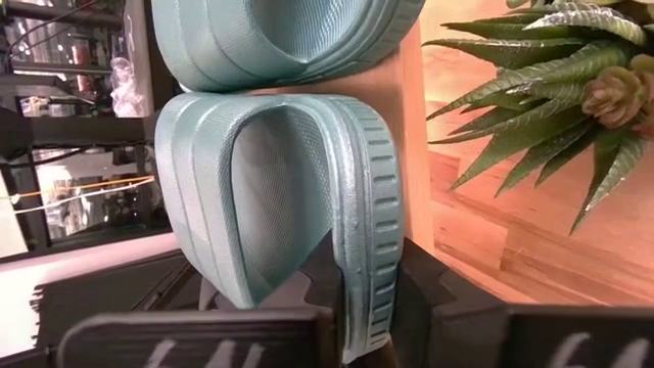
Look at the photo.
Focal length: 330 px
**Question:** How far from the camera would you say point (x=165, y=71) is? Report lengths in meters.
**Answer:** Point (x=165, y=71) sits about 0.910 m away.

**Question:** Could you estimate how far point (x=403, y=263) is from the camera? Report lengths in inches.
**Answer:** Around 3.2 in.

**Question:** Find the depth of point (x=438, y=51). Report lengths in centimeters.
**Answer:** That's 28.4 cm.

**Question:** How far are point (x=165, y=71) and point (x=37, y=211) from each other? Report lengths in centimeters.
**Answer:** ~300.3 cm

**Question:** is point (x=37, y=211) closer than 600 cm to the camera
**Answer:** Yes.

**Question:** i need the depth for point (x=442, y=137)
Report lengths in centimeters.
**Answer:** About 29.1 cm from the camera.

